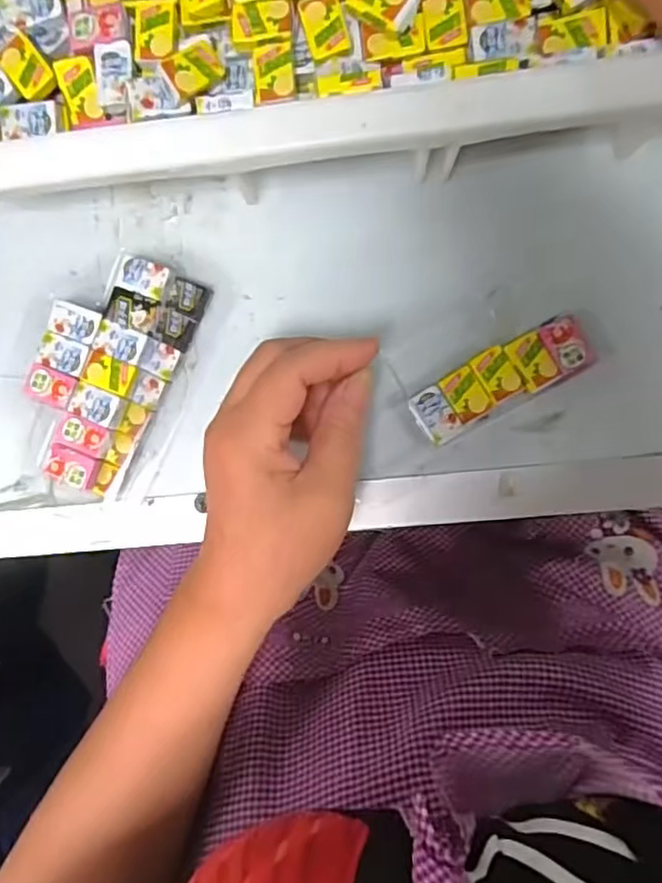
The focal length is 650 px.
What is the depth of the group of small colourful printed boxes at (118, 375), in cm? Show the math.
Opposite edges: (161, 262), (51, 480)
Real size ≈ 12.3 cm
Size in the image = √((161 − 51)² + (480 − 262)²) = 244 px
Depth = focal length × real size ÷ size in the image = 650 × 12.3 ÷ 244 = 32.8 cm
